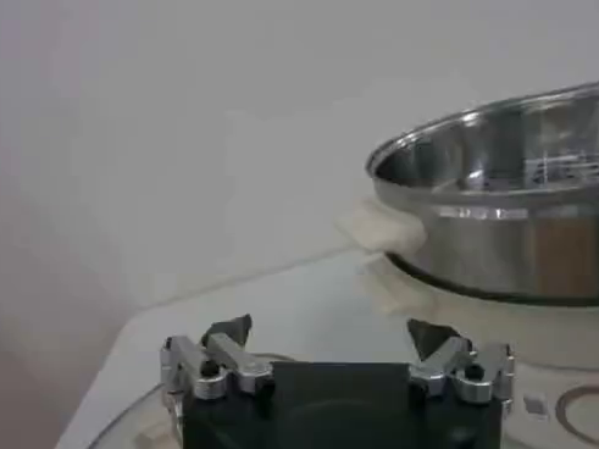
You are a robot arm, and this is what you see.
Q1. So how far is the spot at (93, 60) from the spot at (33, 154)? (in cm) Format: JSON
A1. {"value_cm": 17.8}

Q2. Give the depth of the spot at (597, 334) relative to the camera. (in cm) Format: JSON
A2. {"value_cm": 22.2}

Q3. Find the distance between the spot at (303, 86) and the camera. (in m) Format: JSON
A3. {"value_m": 0.621}

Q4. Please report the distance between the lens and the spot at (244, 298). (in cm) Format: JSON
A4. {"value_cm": 66.9}

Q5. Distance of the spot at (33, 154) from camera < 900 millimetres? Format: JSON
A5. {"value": true}

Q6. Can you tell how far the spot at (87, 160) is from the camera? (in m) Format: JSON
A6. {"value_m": 0.643}

